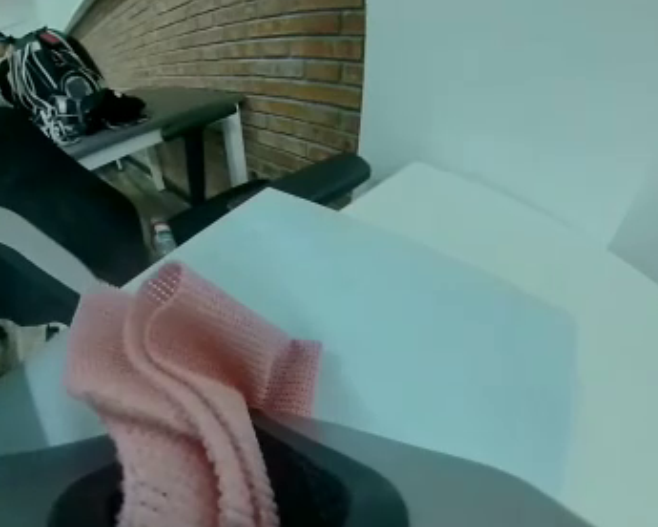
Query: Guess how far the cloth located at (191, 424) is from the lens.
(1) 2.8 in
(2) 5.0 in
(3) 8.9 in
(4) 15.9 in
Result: 1
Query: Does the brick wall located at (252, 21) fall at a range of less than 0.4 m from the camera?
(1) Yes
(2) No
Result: 2
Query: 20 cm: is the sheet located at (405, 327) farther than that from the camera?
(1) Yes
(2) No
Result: 2
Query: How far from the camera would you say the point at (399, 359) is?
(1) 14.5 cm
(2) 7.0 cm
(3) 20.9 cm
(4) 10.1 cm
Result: 1
